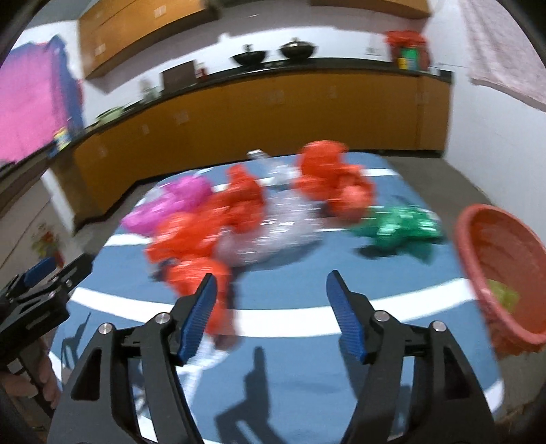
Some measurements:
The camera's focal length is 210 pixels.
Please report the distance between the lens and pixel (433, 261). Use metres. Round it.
about 0.18 m
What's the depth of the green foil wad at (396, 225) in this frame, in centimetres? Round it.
about 20 cm
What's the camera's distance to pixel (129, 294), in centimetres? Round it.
about 21 cm
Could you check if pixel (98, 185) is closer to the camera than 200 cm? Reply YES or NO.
YES
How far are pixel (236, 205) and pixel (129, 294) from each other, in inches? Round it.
about 7 in
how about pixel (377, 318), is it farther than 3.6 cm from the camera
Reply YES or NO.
YES
